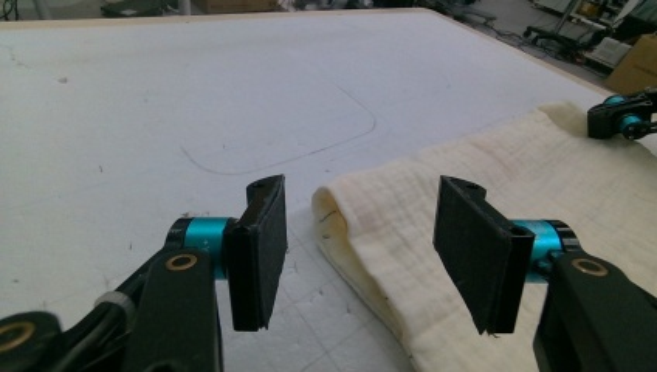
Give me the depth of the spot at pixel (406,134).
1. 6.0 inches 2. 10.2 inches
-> 2. 10.2 inches
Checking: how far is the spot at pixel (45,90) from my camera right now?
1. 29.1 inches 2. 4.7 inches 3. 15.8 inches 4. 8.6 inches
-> 4. 8.6 inches
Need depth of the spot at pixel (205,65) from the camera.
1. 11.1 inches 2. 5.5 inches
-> 1. 11.1 inches
